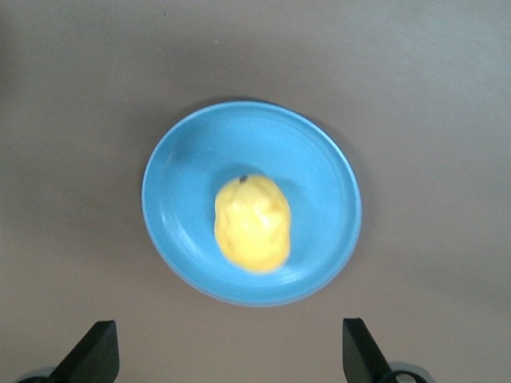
measured fingertip distance to the yellow potato ... 14.9 cm
tool-frame move to the blue plate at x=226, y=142 ... left 1.3 cm / up 8.0 cm / forward 18.3 cm
